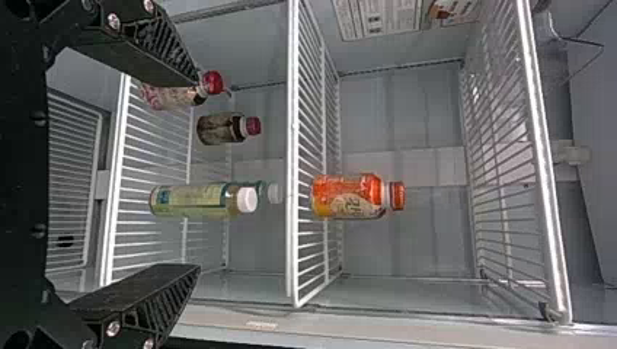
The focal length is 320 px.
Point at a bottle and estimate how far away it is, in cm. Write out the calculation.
Location: (357, 197)
Edges: (312, 196), (403, 196)
Span in the image = 403 - 312 = 91 px
True span ≈ 12.9 cm
Distance = focal length · true span / span in the image = 320 · 12.9 / 91 = 45.4 cm
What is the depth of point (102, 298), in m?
0.126
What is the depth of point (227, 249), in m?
0.775
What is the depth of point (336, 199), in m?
0.447
